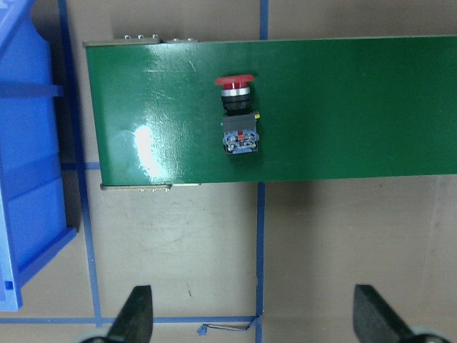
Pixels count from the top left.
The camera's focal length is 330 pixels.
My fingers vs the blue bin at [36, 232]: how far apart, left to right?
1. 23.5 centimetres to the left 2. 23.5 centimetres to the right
1.
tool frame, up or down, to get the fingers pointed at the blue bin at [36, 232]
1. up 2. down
2.
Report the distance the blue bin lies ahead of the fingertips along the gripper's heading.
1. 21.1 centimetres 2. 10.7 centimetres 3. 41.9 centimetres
1.
